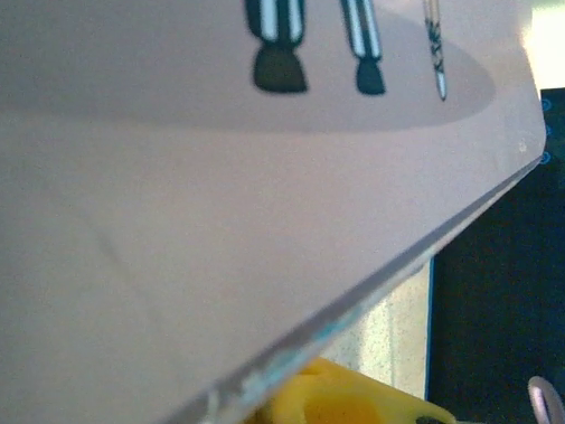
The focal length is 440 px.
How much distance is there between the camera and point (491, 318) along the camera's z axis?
0.620 m

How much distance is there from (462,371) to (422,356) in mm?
111

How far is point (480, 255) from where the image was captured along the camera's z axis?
2.087 ft

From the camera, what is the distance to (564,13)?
0.382 metres

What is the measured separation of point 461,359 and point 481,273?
126mm

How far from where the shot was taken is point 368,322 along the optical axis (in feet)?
1.237

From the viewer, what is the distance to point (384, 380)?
41.9cm

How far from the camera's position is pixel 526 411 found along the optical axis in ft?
1.931

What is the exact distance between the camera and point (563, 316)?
1.906 ft

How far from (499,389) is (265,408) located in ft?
2.130

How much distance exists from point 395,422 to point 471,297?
63.3 cm

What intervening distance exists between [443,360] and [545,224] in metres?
0.236

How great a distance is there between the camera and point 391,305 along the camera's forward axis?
0.433 m

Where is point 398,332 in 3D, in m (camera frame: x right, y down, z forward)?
(0.121, 0.127, 0.464)

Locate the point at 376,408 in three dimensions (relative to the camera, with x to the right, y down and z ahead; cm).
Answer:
(1.4, 3.0, 6.7)

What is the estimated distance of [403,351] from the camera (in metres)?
0.479

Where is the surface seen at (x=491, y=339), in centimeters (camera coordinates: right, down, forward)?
(28.9, 17.7, 61.7)

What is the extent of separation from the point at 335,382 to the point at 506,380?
25.11 inches
